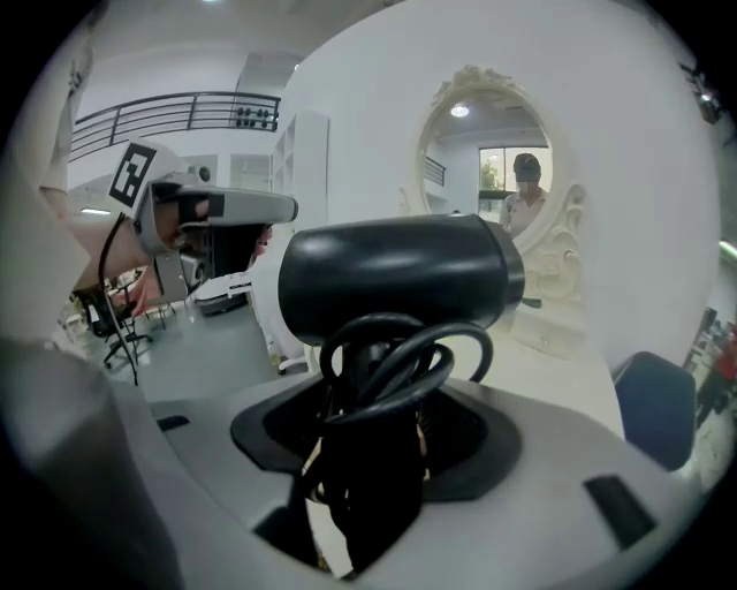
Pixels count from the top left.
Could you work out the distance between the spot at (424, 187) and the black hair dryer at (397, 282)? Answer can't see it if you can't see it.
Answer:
Roughly 674 millimetres.
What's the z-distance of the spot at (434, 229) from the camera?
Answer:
The camera is 92 millimetres from the spot at (434, 229).
